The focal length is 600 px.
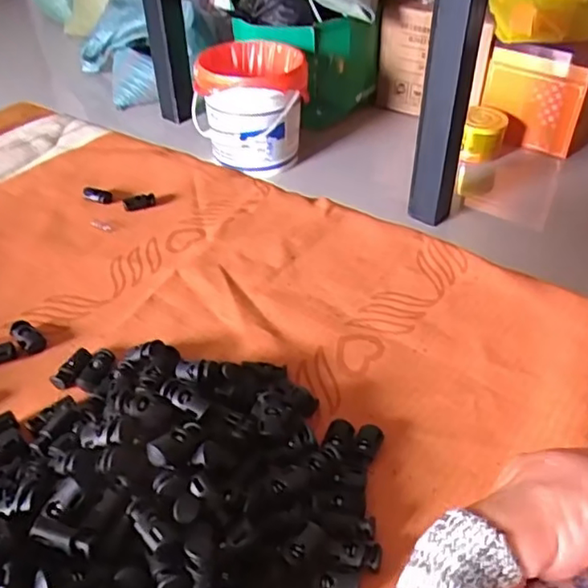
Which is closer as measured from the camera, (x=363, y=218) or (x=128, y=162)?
(x=363, y=218)

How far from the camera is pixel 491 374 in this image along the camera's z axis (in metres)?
0.360

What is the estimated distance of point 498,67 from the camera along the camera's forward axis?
1.599 metres

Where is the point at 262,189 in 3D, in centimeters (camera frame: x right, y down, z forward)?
(-2.7, -9.1, 52.0)

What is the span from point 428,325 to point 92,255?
0.255 m

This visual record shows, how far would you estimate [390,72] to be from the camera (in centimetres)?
173.5

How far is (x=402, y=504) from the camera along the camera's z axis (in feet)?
0.970

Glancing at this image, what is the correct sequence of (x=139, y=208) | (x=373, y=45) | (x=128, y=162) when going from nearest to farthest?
(x=139, y=208) < (x=128, y=162) < (x=373, y=45)

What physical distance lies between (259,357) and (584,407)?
187 millimetres

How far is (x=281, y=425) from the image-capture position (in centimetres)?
29.9

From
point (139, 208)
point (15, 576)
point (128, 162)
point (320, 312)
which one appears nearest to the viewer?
point (15, 576)

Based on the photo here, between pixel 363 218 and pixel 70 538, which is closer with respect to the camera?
pixel 70 538

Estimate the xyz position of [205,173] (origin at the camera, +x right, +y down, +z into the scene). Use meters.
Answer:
(-0.080, -0.109, 0.545)

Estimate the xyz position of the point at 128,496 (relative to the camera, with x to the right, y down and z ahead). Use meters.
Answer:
(-0.071, 0.086, 0.256)

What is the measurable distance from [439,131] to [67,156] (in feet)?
2.925

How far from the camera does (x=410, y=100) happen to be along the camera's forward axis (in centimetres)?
177.0

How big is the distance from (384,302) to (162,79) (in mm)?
1472

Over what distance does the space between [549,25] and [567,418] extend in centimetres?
140.7

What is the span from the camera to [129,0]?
5.802 feet

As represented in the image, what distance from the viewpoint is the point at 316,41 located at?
5.098 feet

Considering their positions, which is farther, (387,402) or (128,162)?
(128,162)

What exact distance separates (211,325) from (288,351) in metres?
0.059

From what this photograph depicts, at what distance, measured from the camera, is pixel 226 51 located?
1.538 metres
